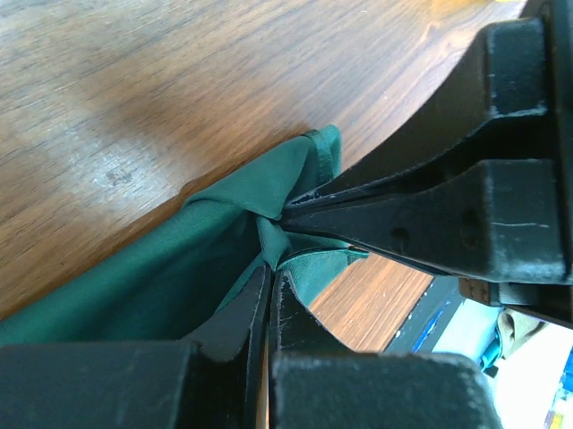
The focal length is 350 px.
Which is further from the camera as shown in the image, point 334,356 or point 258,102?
point 258,102

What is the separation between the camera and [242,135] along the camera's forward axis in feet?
0.500

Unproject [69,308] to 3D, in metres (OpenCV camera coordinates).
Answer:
(-0.074, 0.030, 0.115)

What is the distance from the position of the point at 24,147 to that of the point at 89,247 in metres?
0.037

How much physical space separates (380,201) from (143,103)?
87mm

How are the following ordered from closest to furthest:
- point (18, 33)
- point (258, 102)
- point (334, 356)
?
point (334, 356), point (18, 33), point (258, 102)

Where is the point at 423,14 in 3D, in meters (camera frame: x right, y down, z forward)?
(0.088, -0.135, 0.230)

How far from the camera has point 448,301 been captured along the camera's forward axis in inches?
17.10

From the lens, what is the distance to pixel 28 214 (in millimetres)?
104

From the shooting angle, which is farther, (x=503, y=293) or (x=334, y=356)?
(x=503, y=293)

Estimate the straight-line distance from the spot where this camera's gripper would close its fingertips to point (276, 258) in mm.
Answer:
8

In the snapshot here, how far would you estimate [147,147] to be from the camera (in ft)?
0.408

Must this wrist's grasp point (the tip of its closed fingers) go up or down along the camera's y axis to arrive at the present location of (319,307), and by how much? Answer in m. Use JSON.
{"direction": "down", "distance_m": 0.037}

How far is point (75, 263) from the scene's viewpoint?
118 mm

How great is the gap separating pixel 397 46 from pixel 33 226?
0.214 metres

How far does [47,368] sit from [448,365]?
0.037m

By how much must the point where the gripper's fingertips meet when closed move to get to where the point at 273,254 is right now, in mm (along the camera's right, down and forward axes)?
(0, -9, -1)

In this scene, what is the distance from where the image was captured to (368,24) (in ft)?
0.631

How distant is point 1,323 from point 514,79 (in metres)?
0.150

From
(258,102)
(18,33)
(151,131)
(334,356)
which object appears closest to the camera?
(334,356)

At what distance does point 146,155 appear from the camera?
0.411ft

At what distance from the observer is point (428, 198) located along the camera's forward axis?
9.0 centimetres

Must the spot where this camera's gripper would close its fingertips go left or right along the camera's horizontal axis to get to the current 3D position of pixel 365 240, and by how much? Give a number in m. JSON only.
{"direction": "right", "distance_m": 0.033}

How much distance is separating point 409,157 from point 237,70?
0.271ft

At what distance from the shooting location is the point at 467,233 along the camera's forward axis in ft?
0.236

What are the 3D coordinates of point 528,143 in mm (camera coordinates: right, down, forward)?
(50, -16, 73)

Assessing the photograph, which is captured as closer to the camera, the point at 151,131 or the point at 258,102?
the point at 151,131
